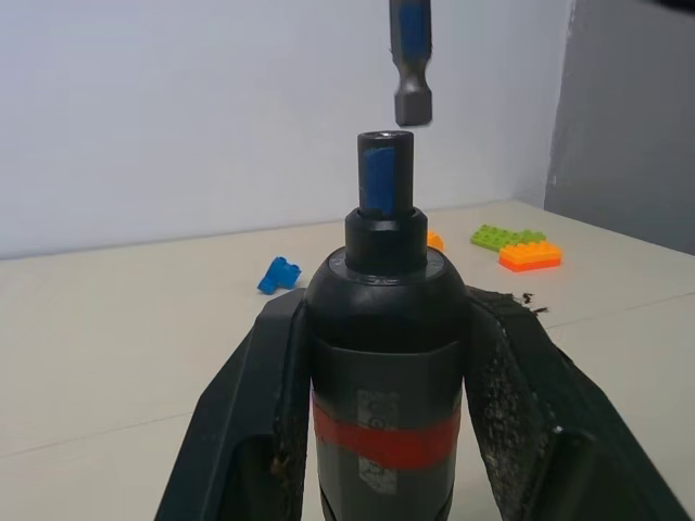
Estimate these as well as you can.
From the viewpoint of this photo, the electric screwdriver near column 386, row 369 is 3.1 inches away.
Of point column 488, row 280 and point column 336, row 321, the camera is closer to point column 336, row 321.
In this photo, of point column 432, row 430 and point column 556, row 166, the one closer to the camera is point column 432, row 430.
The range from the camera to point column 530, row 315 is 3.0 inches.
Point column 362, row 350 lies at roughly 3.1 inches from the camera.
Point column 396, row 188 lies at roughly 3.1 inches from the camera.
